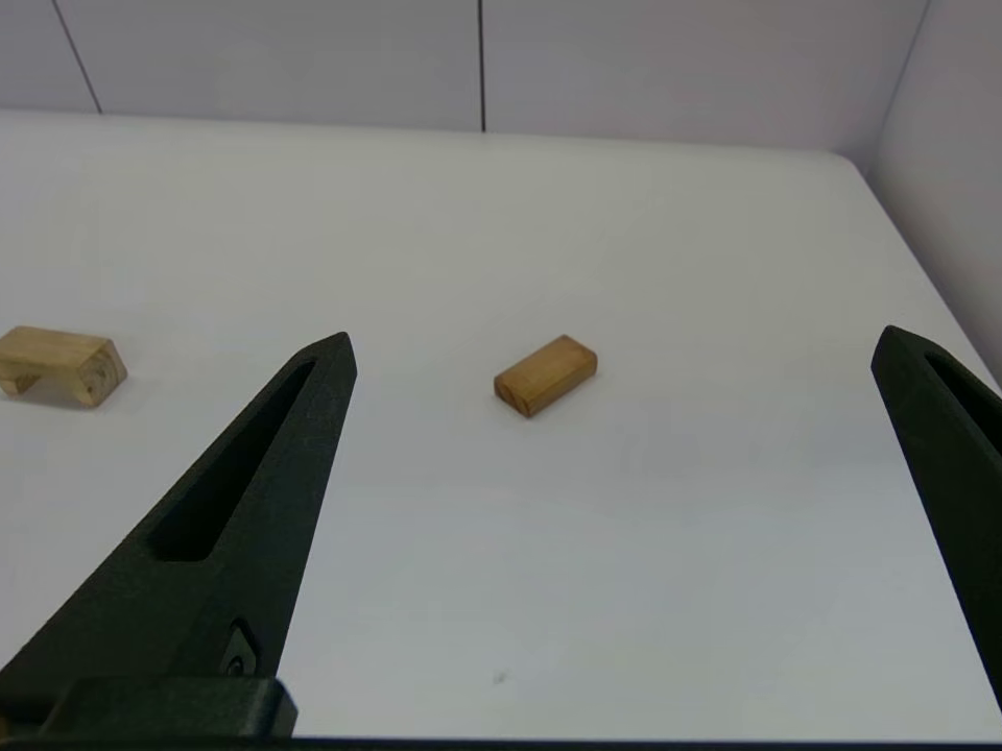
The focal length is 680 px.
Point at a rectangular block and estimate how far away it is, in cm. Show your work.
Location: (531, 384)
Edges: (505, 402), (586, 348)
Apparent size = √((586 - 505)² + (402 - 348)²) = 97 px
Actual size ≈ 5.9 cm
Distance = focal length · actual size / apparent size = 680 · 5.9 / 97 = 41.4 cm
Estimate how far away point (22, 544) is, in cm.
30.8
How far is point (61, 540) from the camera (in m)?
0.310
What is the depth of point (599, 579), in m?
0.304
